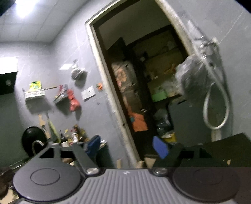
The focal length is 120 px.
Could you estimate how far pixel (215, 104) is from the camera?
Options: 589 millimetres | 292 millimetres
589 millimetres
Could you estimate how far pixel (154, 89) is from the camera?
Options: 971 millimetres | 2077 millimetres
2077 millimetres
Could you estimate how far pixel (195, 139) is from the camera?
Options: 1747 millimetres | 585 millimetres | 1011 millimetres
1011 millimetres
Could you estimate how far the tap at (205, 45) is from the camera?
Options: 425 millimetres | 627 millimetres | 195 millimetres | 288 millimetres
425 millimetres
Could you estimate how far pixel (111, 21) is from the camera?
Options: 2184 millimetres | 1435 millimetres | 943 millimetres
1435 millimetres
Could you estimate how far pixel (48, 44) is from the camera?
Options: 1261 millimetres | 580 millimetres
1261 millimetres
